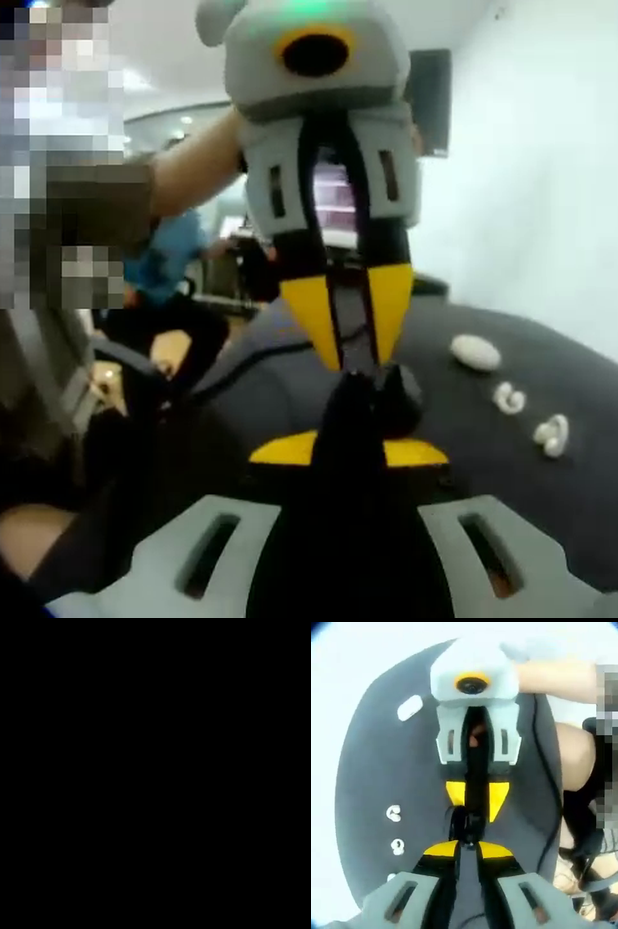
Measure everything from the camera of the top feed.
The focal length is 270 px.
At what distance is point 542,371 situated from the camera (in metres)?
0.244

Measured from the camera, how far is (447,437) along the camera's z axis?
14.2 centimetres

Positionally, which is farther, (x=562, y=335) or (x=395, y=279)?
(x=562, y=335)

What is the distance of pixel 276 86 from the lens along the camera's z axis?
0.268 ft

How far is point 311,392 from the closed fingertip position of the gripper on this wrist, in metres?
0.071

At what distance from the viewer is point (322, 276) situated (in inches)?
4.65

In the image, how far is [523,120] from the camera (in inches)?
23.15

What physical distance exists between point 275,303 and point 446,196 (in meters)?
1.407

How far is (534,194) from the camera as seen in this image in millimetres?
605

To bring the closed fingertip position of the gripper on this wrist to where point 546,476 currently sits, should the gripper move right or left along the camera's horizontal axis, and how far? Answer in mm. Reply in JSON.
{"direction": "right", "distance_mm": 102}

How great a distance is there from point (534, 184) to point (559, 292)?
38.6 centimetres

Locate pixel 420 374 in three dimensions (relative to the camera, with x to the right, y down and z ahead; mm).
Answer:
(101, 61, 232)

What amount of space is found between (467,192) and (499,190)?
0.311 m

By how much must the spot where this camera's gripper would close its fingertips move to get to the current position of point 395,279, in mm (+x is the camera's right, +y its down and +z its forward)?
(7, -69, -10)

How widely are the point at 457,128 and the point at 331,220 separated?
45.93 inches

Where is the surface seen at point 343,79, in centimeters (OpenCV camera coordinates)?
(1.0, -9.0, 7.8)

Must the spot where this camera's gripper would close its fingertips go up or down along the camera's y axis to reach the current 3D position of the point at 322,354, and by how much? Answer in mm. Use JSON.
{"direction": "up", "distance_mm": 35}

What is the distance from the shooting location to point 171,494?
87 millimetres

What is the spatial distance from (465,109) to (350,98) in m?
1.623

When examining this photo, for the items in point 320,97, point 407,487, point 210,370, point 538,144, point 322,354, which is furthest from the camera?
point 538,144

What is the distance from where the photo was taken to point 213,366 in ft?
0.688

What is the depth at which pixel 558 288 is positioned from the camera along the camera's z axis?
51.9 centimetres

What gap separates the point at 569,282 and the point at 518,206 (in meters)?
0.383

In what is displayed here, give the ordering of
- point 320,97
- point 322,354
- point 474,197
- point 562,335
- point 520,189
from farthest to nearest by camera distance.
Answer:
point 474,197 > point 520,189 > point 562,335 > point 322,354 > point 320,97

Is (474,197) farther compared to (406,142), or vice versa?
(474,197)

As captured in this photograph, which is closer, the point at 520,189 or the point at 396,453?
the point at 396,453

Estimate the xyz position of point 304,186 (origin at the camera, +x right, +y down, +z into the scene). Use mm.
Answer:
(-3, -56, 118)
